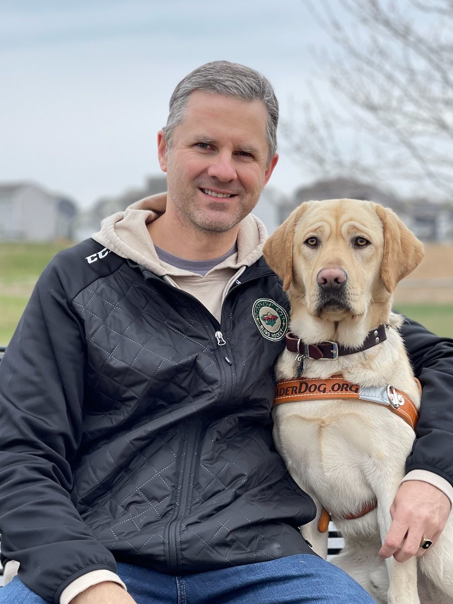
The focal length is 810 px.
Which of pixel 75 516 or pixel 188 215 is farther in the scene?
pixel 188 215

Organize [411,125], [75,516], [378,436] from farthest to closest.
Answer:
[411,125] → [378,436] → [75,516]

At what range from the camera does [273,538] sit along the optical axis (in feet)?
7.27

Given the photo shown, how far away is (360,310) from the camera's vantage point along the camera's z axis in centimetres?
254

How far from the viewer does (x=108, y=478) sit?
224 cm

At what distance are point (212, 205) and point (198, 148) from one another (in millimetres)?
180

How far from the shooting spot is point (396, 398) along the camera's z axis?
2.47 m

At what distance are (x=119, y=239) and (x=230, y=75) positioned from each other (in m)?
0.60

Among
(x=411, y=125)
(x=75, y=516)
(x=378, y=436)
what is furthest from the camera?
(x=411, y=125)

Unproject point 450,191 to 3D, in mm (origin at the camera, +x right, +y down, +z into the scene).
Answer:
(1762, -869, 6380)

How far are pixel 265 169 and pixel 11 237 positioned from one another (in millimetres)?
51792

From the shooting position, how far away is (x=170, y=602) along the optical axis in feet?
7.02

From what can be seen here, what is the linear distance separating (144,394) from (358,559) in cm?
98

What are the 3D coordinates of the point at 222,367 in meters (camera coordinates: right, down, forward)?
(-0.01, 0.19, 2.31)

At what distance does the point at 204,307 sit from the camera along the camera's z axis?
7.77 feet

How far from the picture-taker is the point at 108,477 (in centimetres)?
224

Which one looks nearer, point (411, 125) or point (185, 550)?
point (185, 550)

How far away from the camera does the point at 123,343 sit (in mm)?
2291

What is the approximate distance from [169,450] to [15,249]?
1466 inches

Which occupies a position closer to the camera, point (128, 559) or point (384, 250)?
point (128, 559)

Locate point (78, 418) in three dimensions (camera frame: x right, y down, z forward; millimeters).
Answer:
(-415, 327, 2278)

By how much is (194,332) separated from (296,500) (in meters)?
0.59

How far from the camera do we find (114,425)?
229 centimetres
